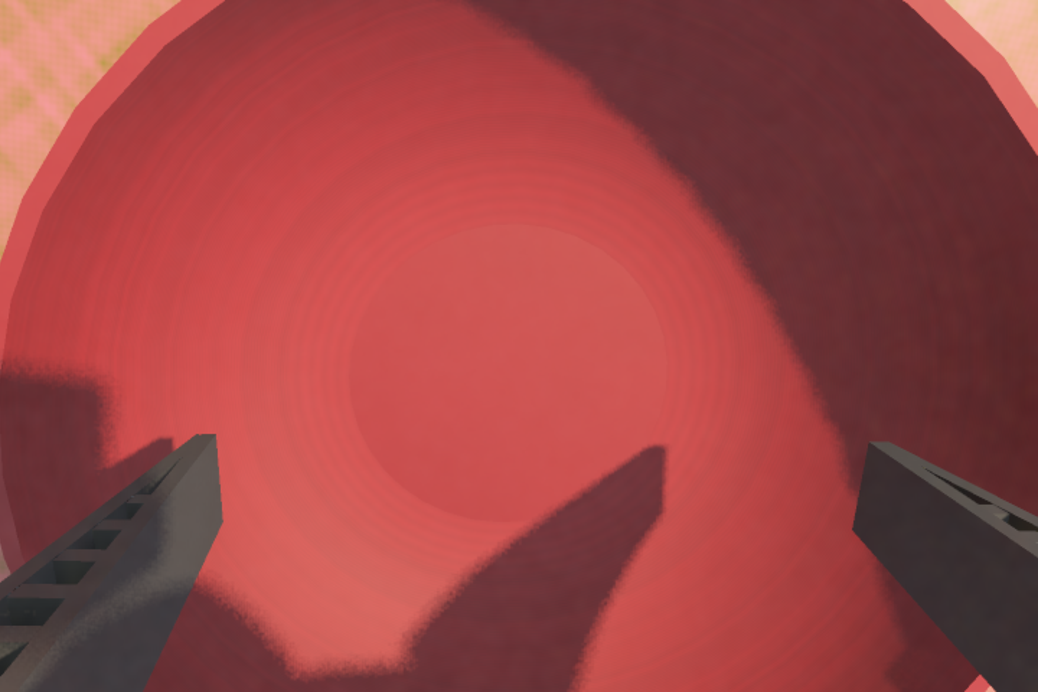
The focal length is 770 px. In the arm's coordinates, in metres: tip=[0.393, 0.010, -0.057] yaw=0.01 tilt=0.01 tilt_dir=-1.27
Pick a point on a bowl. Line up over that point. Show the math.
Bowl: pixel (528, 333)
Spot straight below the gripper: (513, 390)
Gap right in the image ~ 0.003 m
Gap up in the image ~ 0.012 m
Image right, in the arm's axes = (cos(yaw), sin(yaw)) = (cos(0.01), sin(0.01)) = (1.000, 0.010)
Image up, in the arm's axes = (-sin(yaw), cos(yaw)) = (-0.010, 1.000)
Move = gap right * image right + gap up * image up = 0.003 * (1.000, 0.010) + 0.012 * (-0.010, 1.000) = (0.003, 0.012) m
New position = tip + move = (0.393, 0.010) + (0.003, 0.012) = (0.396, 0.022) m
Distance to move = sqrt(0.003**2 + 0.012**2) = 0.012 m
Lined up already (within 0.02 m)? 0.012 < 0.02, so yes
